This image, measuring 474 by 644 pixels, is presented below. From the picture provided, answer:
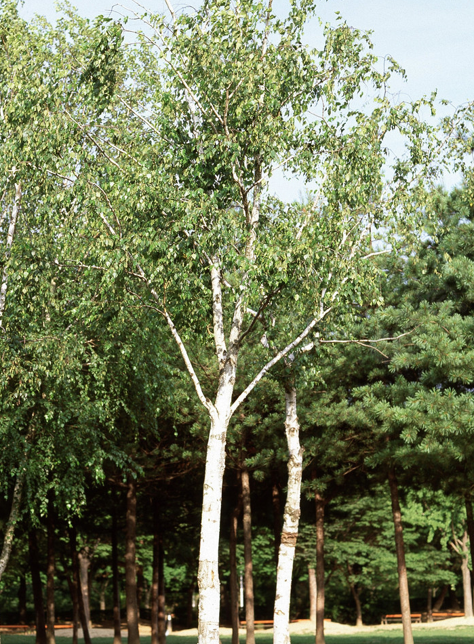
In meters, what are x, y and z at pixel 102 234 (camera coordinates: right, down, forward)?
(-2.39, -1.56, 15.61)

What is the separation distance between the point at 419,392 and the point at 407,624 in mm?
8207

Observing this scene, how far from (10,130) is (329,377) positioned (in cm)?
1040

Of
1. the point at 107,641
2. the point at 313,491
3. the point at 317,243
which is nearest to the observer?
the point at 317,243

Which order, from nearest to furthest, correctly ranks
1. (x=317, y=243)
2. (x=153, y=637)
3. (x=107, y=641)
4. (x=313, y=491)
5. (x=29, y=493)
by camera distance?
(x=317, y=243) < (x=29, y=493) < (x=313, y=491) < (x=153, y=637) < (x=107, y=641)

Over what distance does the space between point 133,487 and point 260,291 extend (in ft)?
36.7

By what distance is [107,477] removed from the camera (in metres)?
24.6

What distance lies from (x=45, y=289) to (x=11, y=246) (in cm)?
186

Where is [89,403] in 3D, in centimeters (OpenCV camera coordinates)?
(-314, 174, 1893)

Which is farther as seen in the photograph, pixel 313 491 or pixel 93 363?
pixel 313 491

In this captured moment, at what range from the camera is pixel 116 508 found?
28.6 meters

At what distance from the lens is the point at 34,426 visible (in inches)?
783

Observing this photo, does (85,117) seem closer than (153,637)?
Yes

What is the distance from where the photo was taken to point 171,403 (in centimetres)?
2145

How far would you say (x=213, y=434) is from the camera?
1561 cm

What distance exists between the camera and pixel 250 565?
24152mm

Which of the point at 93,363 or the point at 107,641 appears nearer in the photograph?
the point at 93,363

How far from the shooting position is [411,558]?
4244 centimetres

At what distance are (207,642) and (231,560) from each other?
38.1 feet

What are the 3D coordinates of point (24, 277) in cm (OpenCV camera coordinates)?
(-420, -87, 1732)

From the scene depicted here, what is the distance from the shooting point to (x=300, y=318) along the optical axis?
19026 mm

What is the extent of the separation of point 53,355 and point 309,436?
8.51 metres

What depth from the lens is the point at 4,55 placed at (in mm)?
19176
